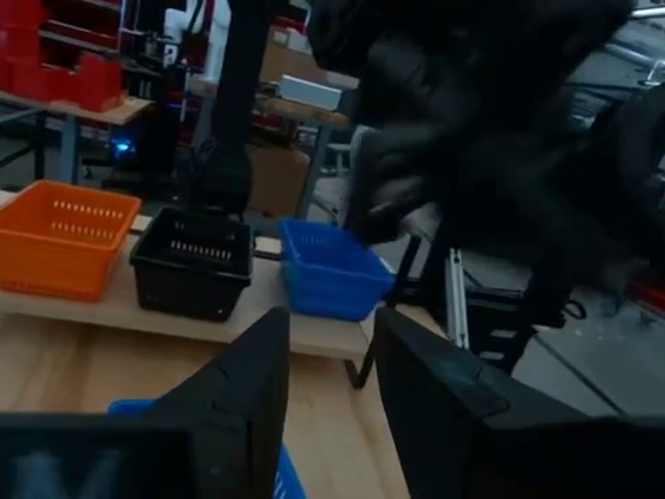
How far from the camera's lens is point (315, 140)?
2.42 m

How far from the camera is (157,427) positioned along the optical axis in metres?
0.03

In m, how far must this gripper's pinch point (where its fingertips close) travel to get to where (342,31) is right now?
0.24

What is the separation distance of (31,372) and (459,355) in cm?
41.2

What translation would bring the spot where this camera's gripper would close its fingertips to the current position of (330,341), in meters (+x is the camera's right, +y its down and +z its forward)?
(-0.005, 0.077, 0.363)

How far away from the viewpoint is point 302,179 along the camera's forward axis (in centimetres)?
254.6

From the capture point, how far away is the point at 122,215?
1.650ft

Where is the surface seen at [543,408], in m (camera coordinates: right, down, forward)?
(0.029, 0.022, 0.063)

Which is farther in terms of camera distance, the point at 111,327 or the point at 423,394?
the point at 111,327

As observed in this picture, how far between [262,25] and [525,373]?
2.51 meters

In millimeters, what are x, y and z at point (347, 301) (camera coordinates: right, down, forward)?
(15, 58, 506)

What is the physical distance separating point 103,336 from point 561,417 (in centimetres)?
46.6

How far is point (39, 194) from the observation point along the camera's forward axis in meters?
0.47

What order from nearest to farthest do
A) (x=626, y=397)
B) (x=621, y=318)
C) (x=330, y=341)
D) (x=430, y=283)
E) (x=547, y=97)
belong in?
(x=547, y=97) < (x=330, y=341) < (x=430, y=283) < (x=626, y=397) < (x=621, y=318)

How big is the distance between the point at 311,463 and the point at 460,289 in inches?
15.84

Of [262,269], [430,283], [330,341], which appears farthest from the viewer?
[430,283]

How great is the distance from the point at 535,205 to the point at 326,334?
319 millimetres

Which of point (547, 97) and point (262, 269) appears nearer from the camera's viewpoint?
point (547, 97)

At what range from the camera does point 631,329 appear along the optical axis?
3.79 m

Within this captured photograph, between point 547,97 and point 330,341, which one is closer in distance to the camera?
point 547,97

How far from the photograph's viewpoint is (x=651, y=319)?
406.9 cm

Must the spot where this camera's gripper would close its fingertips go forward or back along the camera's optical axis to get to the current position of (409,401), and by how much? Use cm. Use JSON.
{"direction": "back", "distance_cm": 2.6}

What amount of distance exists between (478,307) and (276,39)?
2156 mm

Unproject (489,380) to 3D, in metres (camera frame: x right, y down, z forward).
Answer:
(0.024, 0.020, 0.071)

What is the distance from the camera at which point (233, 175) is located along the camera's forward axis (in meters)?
0.58

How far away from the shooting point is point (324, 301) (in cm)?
50.4

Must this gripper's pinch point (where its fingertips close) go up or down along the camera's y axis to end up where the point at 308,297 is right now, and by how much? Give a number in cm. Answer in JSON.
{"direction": "down", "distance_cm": 3.3}
